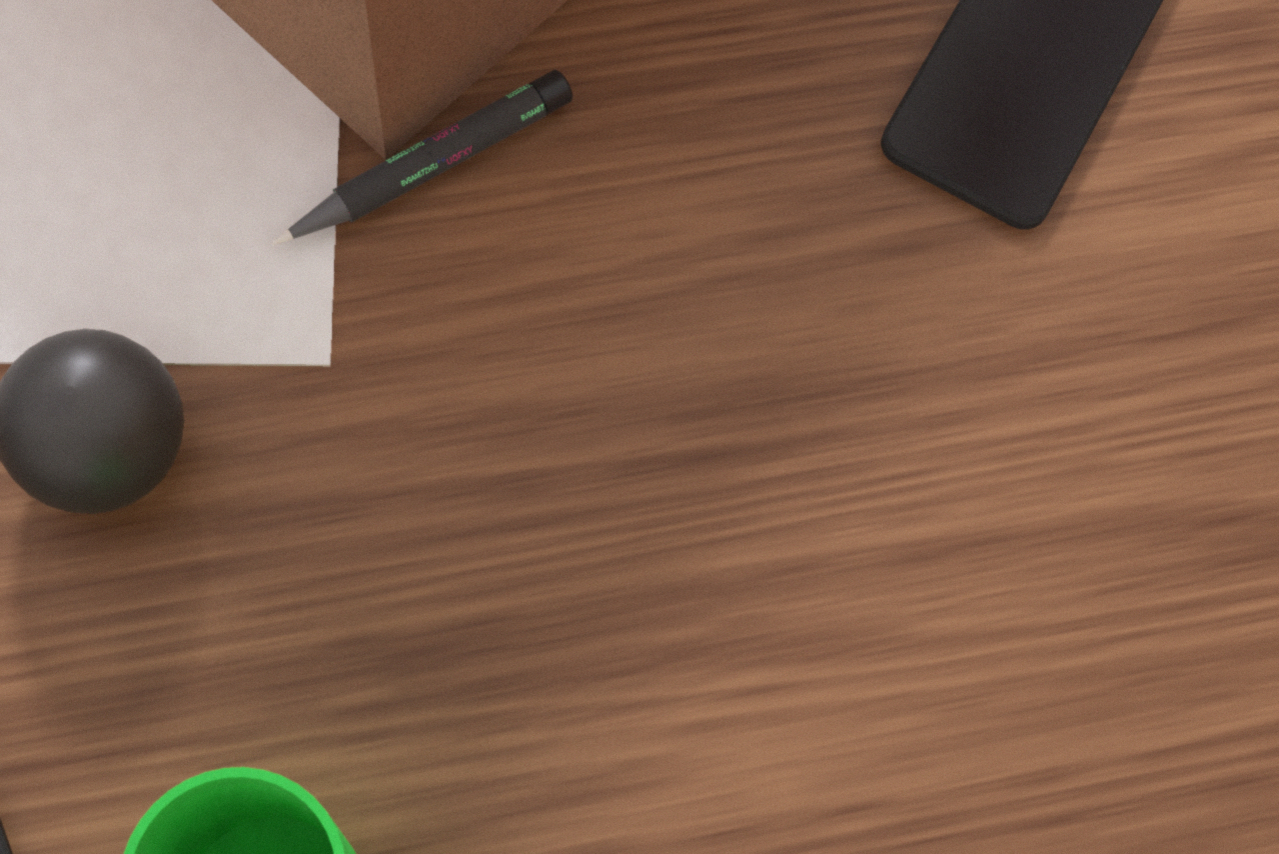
What's the camera's distance to the ball at (x=89, y=421)? (in cm)
65.5
what depth is the marker at (x=436, y=154) at
(in cm)
74.8
Find the distance between the surface at (x=649, y=85) and the camera. (in cm)
78.3
What's the depth to the surface at (x=640, y=114)? (in cm)
77.8
